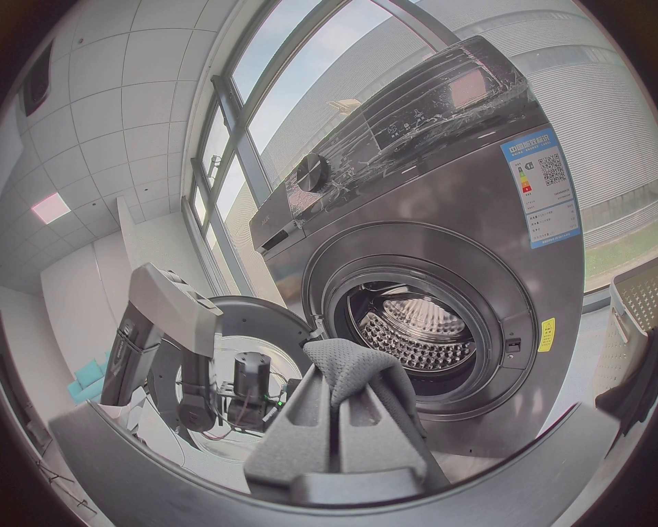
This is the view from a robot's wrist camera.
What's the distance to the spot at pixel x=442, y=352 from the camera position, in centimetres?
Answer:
39 centimetres
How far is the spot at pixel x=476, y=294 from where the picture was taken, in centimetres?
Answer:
19 centimetres
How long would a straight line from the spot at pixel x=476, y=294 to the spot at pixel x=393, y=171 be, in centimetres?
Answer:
19 centimetres
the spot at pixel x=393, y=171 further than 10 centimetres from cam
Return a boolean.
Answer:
True
